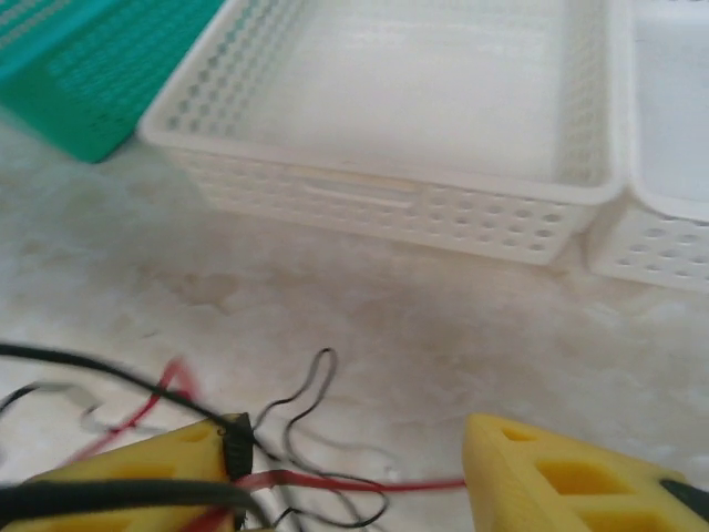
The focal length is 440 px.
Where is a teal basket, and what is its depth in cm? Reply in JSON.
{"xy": [84, 63], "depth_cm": 28.7}
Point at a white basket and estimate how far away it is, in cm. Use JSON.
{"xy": [444, 124], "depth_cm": 33.3}
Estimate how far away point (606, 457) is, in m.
0.070
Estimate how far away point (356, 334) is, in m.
0.258
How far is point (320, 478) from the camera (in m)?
0.221
